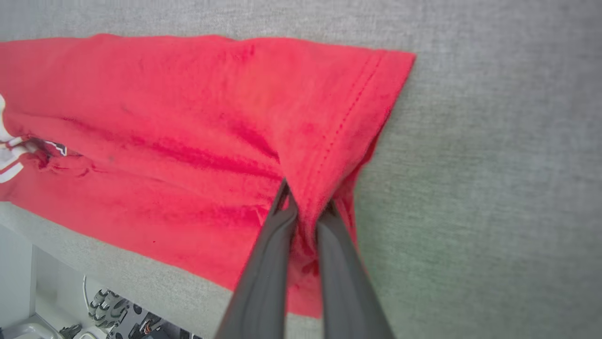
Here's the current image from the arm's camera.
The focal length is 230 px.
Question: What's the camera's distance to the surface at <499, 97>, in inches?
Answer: Somewhere near 4 inches.

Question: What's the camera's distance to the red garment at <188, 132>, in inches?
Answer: Somewhere near 5 inches.

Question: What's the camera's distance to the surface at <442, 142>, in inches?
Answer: Somewhere near 4 inches.

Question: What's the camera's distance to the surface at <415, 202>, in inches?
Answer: Somewhere near 4 inches.

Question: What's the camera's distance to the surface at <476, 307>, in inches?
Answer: Somewhere near 4 inches.

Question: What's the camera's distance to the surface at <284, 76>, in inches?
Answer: Somewhere near 5 inches.

